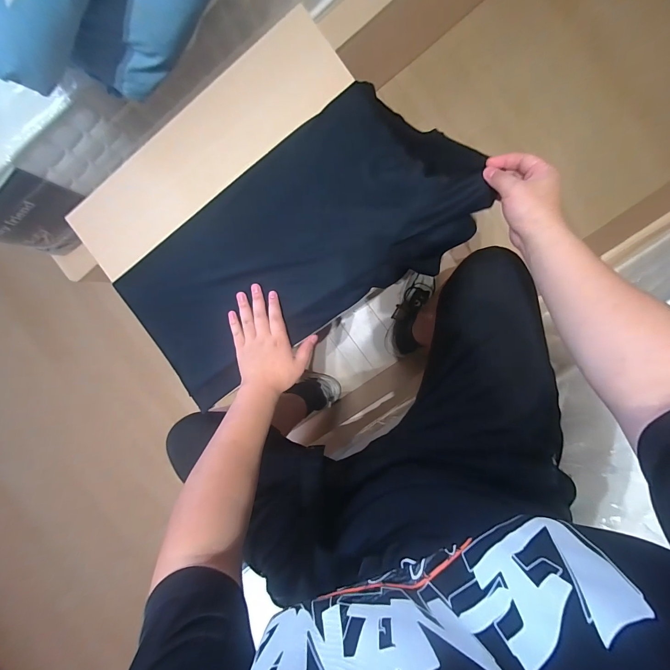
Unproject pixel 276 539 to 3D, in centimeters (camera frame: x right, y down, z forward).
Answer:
(-8.5, 29.9, 47.0)

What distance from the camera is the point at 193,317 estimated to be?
52.0 centimetres

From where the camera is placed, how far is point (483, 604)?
0.728 feet

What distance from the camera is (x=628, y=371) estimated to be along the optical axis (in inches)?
11.67

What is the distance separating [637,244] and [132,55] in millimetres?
954

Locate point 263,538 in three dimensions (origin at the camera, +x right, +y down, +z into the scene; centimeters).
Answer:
(-10.6, 29.9, 47.4)

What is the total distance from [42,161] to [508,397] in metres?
0.85

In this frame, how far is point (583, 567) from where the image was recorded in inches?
8.13

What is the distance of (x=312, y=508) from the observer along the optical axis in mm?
464

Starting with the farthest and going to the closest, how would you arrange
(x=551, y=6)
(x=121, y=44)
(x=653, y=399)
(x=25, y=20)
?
(x=551, y=6)
(x=121, y=44)
(x=25, y=20)
(x=653, y=399)

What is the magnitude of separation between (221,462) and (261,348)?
17.1 cm

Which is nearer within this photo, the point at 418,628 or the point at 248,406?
the point at 418,628

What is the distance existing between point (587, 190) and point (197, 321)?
1114 millimetres

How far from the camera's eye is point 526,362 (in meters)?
0.43

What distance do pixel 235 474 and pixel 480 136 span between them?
1.09m

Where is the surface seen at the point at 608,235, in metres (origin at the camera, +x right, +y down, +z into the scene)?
(0.748, -0.273, 0.880)

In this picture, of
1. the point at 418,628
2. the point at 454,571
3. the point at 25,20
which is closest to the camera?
the point at 418,628

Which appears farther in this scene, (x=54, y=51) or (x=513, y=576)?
(x=54, y=51)

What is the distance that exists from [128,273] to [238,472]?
373 millimetres

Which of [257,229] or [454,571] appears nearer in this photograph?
[454,571]

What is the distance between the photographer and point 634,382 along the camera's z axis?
29.2cm

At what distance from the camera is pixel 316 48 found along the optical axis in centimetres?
47.8

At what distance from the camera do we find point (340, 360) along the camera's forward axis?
1.02 meters
